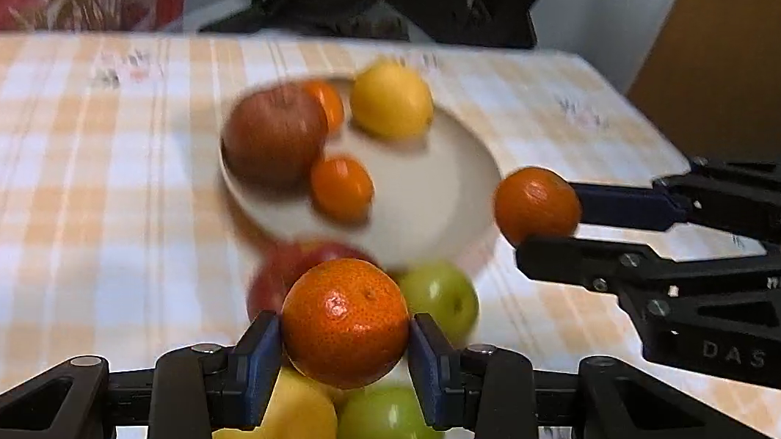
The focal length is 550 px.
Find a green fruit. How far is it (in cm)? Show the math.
Position in the image: (436, 288)
Edge pixels: (408, 271), (476, 320)
Size in the image = √((476 - 408)² + (320 - 271)²) = 84 px
True size ≈ 4.4 cm
Depth = focal length × true size / size in the image = 550 × 4.4 / 84 = 28.8 cm
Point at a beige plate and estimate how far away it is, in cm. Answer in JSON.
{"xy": [432, 186], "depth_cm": 39.2}
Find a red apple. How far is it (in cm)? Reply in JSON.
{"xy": [289, 259], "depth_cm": 25.2}
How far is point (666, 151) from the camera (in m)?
0.53
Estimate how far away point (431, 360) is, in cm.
11.7
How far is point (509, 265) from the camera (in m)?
0.35
